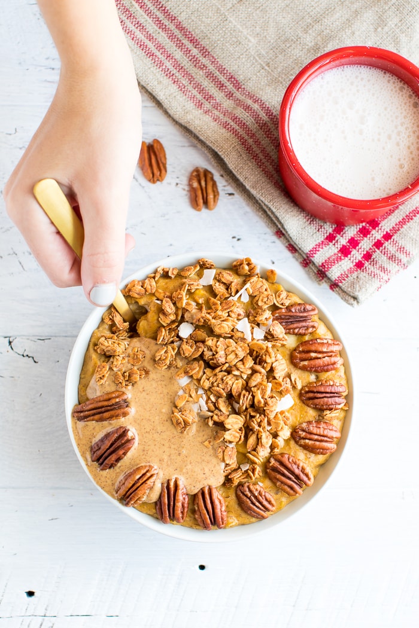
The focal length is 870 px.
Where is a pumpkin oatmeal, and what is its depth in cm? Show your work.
Location: (210, 397)
Endpoints: (93, 476), (321, 322)
Size in pixels = sqrt((321 - 93)**2 + (476 - 322)**2) = 275 px
Physical size ~ 14.5 cm
Distance = focal length * physical size / size in pixels = 870 * 14.5 / 275 = 45.9 cm
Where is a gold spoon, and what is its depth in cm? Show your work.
Location: (71, 229)
Endpoints: (39, 181), (132, 322)
Size in pixels = sqrt((132 - 39)**2 + (322 - 181)**2) = 169 px
Physical size ~ 7.8 cm
Distance = focal length * physical size / size in pixels = 870 * 7.8 / 169 = 40.2 cm
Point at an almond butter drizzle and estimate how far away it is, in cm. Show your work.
Location: (154, 432)
Endpoints: (93, 378), (202, 485)
Size in pixels = sqrt((202 - 93)**2 + (485 - 378)**2) = 153 px
Physical size ~ 8.0 cm
Distance = focal length * physical size / size in pixels = 870 * 8.0 / 153 = 45.5 cm
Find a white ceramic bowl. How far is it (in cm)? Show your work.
Location: (181, 529)
Endpoints: (128, 277), (279, 524)
Size in pixels = sqrt((279 - 128)**2 + (524 - 277)**2) = 289 px
Physical size ~ 15.6 cm
Distance = focal length * physical size / size in pixels = 870 * 15.6 / 289 = 47.0 cm
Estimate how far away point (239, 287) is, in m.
0.472
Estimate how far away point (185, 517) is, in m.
0.459
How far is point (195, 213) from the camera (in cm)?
53.3
